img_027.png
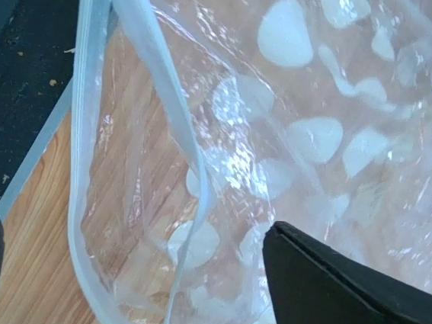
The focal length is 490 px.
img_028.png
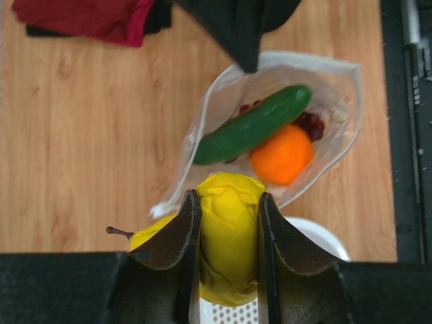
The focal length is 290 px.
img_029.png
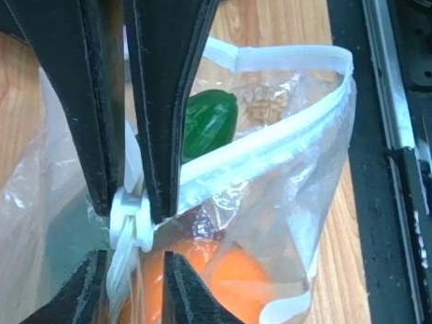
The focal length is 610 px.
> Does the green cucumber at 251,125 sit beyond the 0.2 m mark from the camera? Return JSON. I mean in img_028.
{"estimate": true}
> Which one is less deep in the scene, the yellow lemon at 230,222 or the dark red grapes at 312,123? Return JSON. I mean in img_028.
{"estimate": "yellow lemon"}
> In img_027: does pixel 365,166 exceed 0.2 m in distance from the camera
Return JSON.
{"estimate": true}
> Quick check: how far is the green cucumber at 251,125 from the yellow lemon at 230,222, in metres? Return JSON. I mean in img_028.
{"estimate_m": 0.203}
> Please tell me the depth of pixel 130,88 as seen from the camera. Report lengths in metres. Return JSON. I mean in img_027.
{"estimate_m": 0.221}
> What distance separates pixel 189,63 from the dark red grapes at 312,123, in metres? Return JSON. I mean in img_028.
{"estimate_m": 0.250}
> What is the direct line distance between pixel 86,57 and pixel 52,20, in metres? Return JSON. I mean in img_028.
{"estimate_m": 0.081}
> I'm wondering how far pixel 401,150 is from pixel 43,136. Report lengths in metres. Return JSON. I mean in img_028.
{"estimate_m": 0.620}
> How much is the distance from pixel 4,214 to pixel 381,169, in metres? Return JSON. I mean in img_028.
{"estimate_m": 0.676}
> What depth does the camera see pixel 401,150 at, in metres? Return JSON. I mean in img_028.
{"estimate_m": 0.409}
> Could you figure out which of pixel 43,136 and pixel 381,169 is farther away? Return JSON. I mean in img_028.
{"estimate": "pixel 43,136"}
